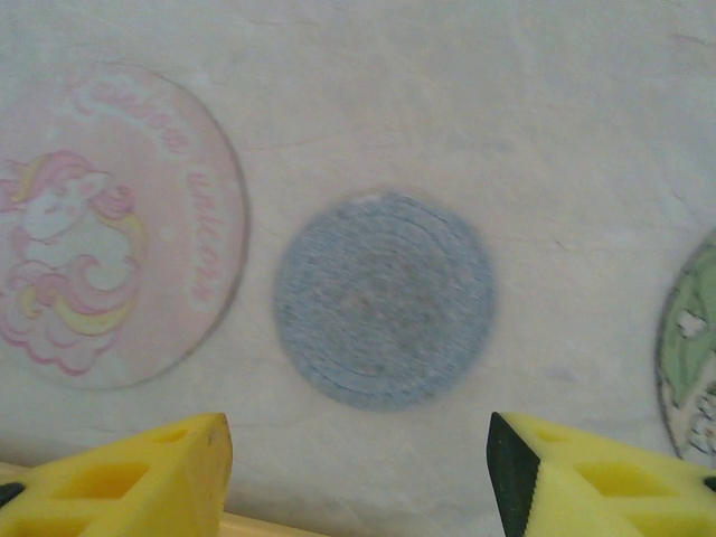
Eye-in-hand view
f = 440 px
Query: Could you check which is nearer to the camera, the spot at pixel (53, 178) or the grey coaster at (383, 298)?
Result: grey coaster at (383, 298)
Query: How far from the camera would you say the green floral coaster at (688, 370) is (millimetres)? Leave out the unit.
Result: 192
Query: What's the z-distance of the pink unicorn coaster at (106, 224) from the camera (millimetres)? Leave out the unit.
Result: 243
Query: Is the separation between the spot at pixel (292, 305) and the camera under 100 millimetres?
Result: No.
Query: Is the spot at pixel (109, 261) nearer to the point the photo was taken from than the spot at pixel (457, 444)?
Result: No.
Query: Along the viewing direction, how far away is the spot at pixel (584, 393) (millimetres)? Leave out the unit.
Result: 200
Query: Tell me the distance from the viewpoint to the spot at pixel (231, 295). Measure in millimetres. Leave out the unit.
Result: 230
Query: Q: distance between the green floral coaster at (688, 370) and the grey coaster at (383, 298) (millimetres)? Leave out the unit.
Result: 139
